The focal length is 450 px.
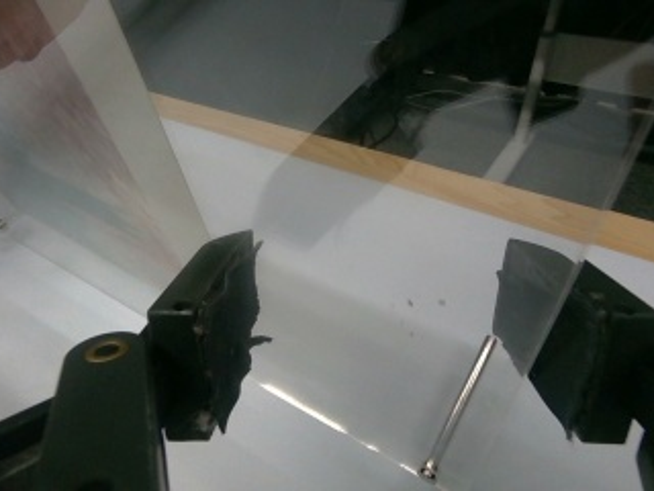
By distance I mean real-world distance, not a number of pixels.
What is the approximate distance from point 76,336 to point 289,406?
0.411ft

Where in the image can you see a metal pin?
(458, 408)

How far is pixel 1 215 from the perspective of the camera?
1.032ft

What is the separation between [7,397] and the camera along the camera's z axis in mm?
215

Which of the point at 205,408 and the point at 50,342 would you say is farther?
the point at 50,342

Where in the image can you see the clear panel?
(362, 185)

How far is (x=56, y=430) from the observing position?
5.3cm

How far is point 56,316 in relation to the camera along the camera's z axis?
0.830 feet

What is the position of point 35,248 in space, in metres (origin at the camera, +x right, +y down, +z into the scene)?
(-0.193, 0.002, 0.296)

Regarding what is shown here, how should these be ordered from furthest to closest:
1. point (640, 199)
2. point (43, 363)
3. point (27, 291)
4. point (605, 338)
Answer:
1. point (640, 199)
2. point (27, 291)
3. point (43, 363)
4. point (605, 338)

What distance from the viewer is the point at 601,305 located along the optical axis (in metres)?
0.068

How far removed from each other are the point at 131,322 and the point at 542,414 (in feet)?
0.703

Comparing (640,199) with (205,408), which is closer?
(205,408)

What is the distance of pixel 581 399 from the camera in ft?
0.235

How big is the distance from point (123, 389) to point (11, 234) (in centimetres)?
31.5

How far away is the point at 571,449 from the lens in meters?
0.186

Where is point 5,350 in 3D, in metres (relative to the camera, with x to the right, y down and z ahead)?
(-0.170, 0.056, 0.237)

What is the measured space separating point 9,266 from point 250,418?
199mm

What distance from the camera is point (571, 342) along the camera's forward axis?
74 millimetres
